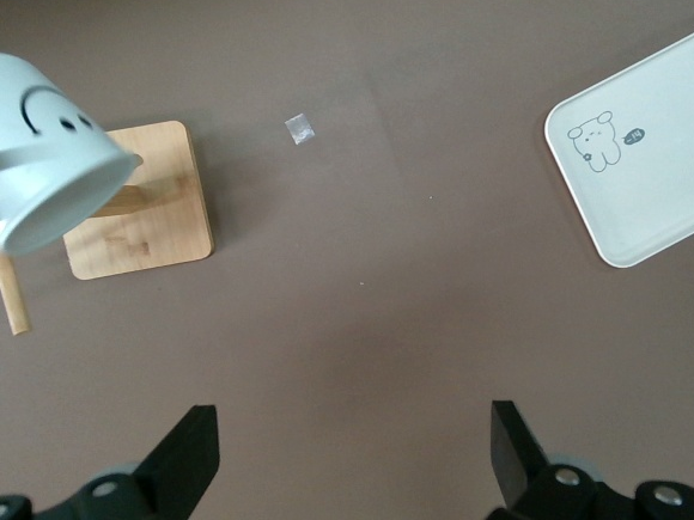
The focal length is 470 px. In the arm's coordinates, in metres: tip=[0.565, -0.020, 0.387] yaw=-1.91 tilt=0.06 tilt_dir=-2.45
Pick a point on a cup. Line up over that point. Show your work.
Cup: at (62, 167)
Going straight down, the gripper lands at: (361, 252)
Error right in the image ≈ -0.164 m
Error up in the image ≈ 0.094 m
Image right, in the arm's axes = (cos(yaw), sin(yaw)) = (cos(-1.91), sin(-1.91)) = (-0.333, -0.943)
Image up, in the arm's axes = (-sin(yaw), cos(yaw)) = (0.943, -0.333)
Move = error right * image right + error up * image up = -0.164 * (-0.333, -0.943) + 0.094 * (0.943, -0.333) = (0.143, 0.123) m
Target = tip + move = (0.565, -0.020) + (0.143, 0.123) = (0.708, 0.103) m
Length of the move = sqrt(0.143^2 + 0.123^2) = 0.189 m
Lined up before moving (within 0.02 m)? 0.189 >= 0.02, so no
